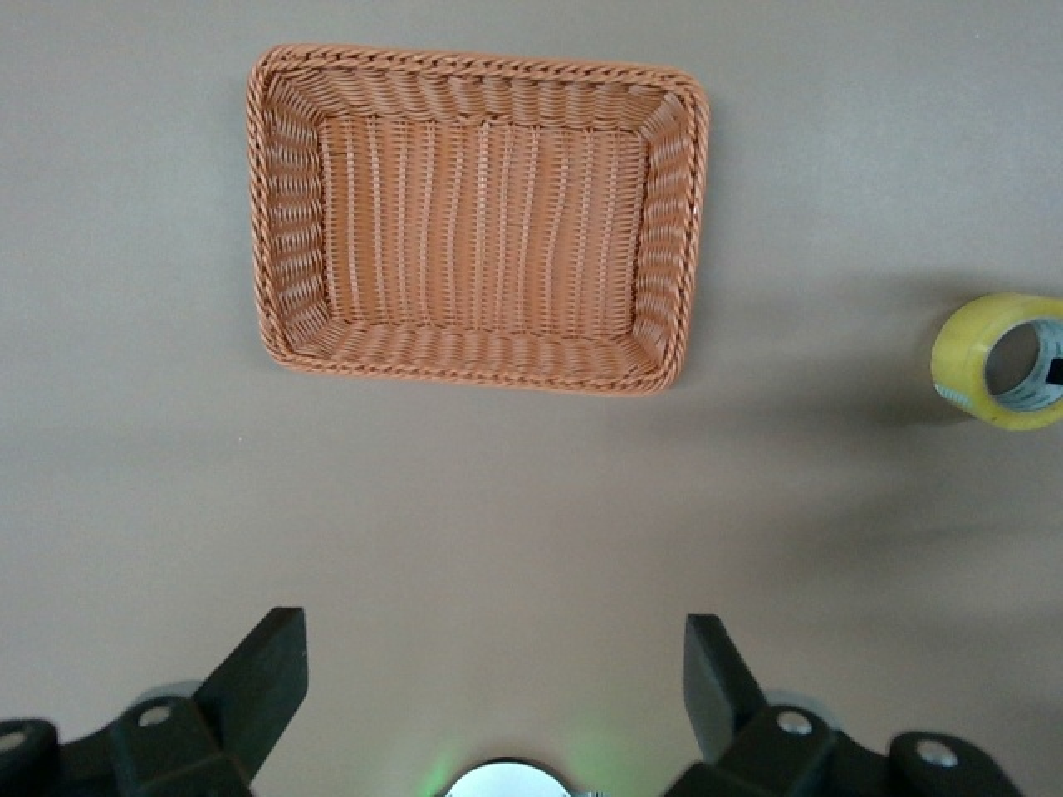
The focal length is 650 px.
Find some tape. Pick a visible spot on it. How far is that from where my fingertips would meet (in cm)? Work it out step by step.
Where the fingertips would meet: at (496, 648), depth ≈ 16.4 cm
Tape: at (974, 341), depth ≈ 53.0 cm
Forward = object depth - fingertip depth = 53.0 - 16.4 = 36.6 cm
Right of the fingertips ≈ 37.4 cm
Down from the fingertips ≈ -11.6 cm
Total distance = √(forward² + right² + down²) = √(36.6² + 37.4² + (-11.6)²) = 53.6 cm
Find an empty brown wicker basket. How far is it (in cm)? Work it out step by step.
Position in the image: (480, 63)
Edge pixels: (252, 205), (699, 234)
Size in the image = √((699 - 252)² + (234 - 205)²) = 448 px
Real size ≈ 34.6 cm
Distance from the camera = focal length · real size / size in the image = 650 · 34.6 / 448 = 50.2 cm
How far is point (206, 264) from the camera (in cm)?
56.9
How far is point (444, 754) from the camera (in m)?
0.69
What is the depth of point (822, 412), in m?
0.59
